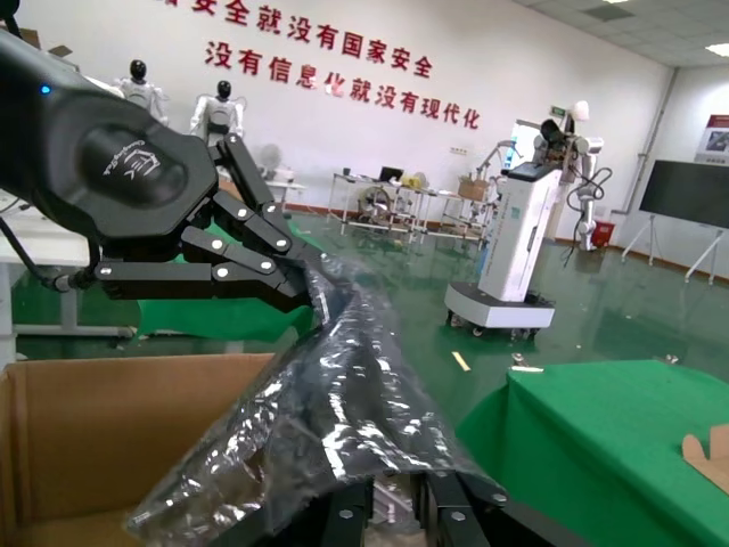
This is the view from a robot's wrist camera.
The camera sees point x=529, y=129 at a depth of 5.85 m.
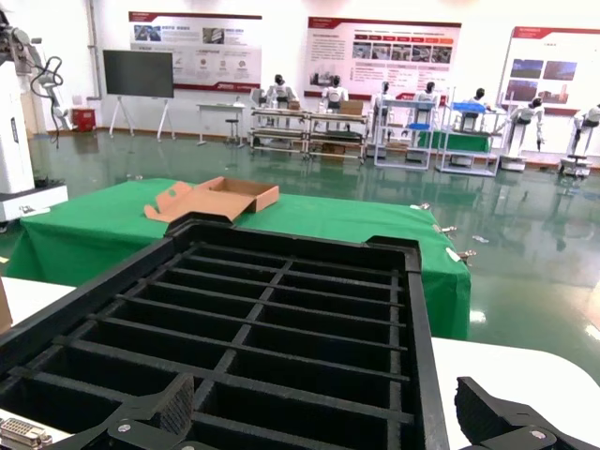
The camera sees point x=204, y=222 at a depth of 0.54 m.
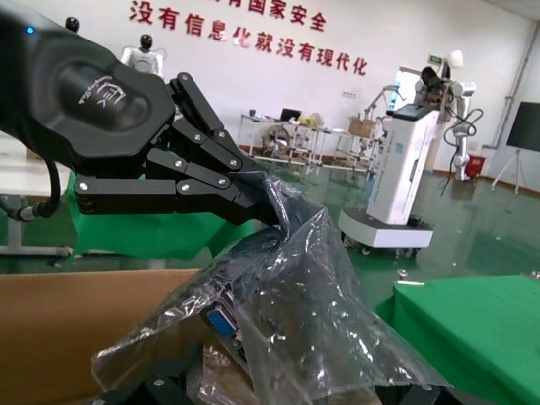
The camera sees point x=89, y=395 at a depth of 0.44 m.
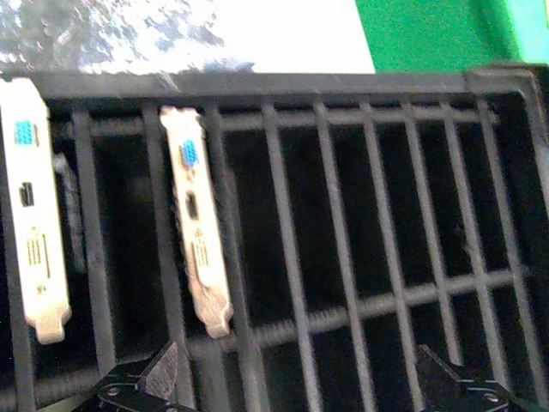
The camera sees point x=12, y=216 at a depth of 0.18 m.
